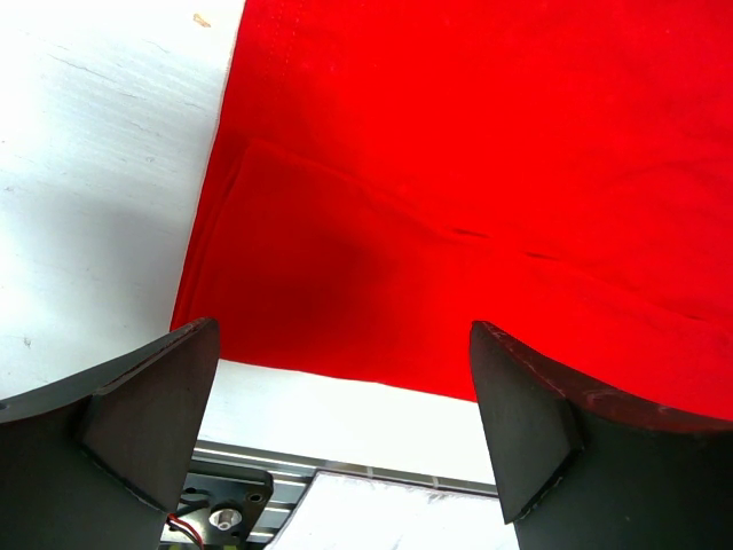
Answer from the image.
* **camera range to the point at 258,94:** 17.2 centimeters.
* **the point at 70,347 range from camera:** 21.6 centimeters.
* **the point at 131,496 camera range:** 9.5 centimeters.
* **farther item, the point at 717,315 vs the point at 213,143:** The point at 717,315.
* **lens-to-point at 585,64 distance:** 18.6 centimeters.
